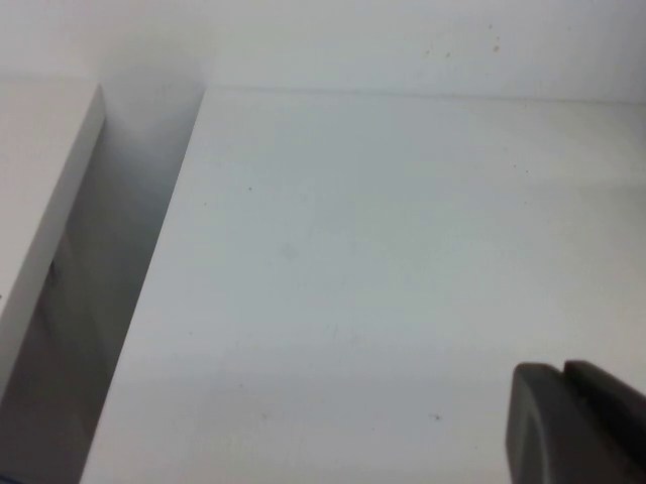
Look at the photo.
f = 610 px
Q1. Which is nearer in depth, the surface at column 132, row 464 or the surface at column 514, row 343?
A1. the surface at column 132, row 464

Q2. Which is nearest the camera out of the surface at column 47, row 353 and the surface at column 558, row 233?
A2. the surface at column 558, row 233

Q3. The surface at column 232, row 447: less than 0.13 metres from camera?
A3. no

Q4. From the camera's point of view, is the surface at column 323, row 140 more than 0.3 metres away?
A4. yes

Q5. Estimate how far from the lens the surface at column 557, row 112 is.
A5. ~0.576 metres

